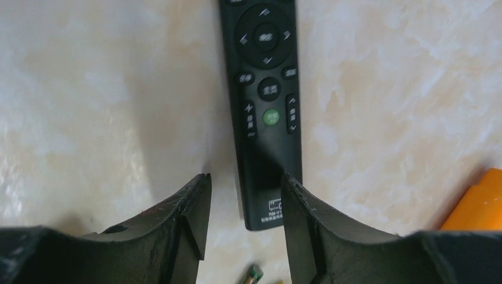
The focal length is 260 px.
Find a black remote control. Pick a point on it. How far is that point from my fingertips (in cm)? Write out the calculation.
Where the fingertips would meet: pixel (244, 179), depth ≈ 14.9 cm
Black remote control: pixel (258, 21), depth ≈ 12.2 cm
Ahead = object depth - fingertip depth = 12.2 - 14.9 = -2.7 cm
Right of the fingertips ≈ 0.8 cm
Down from the fingertips ≈ -7.9 cm
Distance = √(ahead² + right² + down²) = √((-2.7)² + 0.8² + (-7.9)²) = 8.4 cm
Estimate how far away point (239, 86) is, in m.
0.13
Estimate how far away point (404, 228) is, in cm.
21.9
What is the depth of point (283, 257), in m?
0.19
